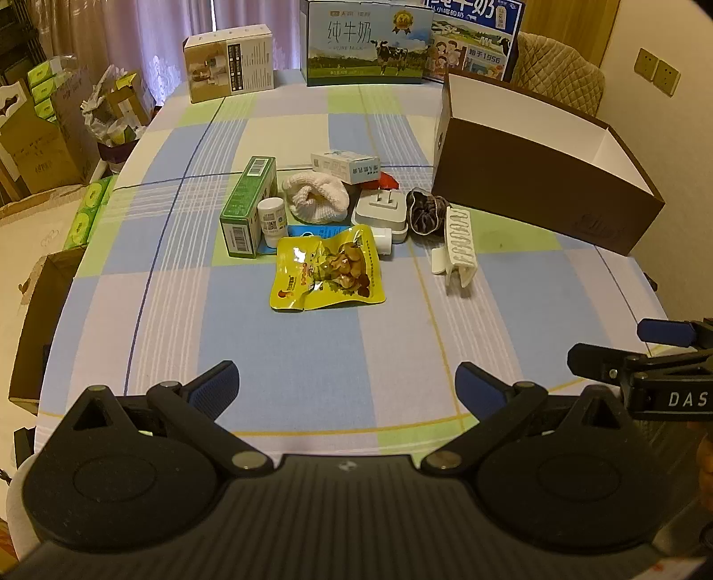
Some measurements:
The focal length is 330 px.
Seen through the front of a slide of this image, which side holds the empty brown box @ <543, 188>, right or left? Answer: Right
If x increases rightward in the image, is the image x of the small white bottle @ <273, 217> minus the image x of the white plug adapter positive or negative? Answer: Negative
